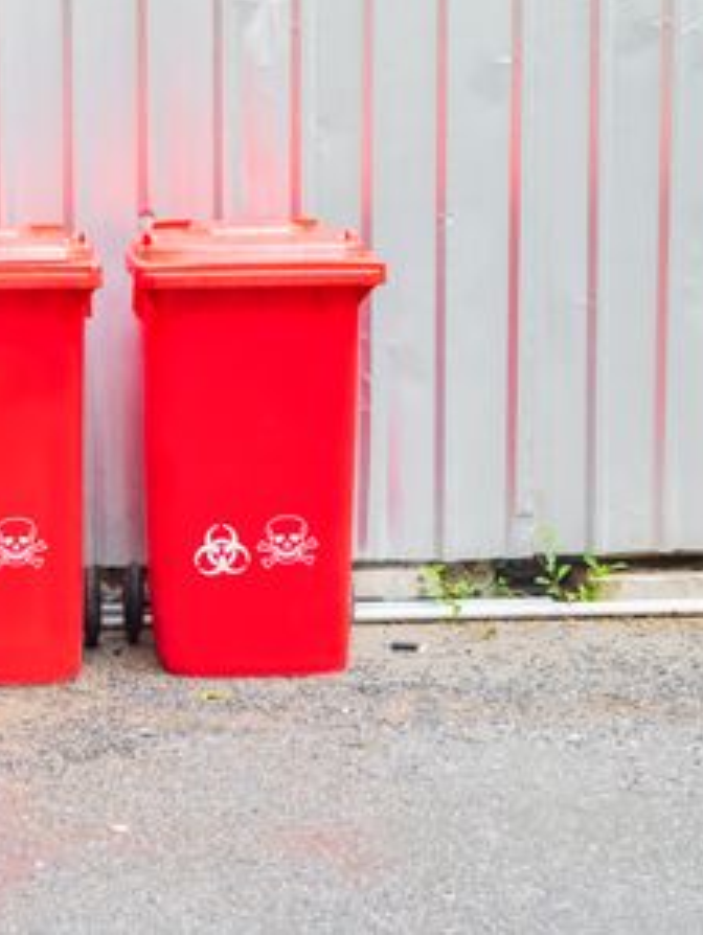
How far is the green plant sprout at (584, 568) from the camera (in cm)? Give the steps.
Opposite edges: (536, 554), (607, 586)
Actual size ≈ 23.5 cm
Apparent size = √((607 − 536)² + (586 − 554)²) = 78 px
Focal length ≈ 2240 px
Depth = focal length × actual size / apparent size = 2240 × 23.5 / 78 = 674.9 cm
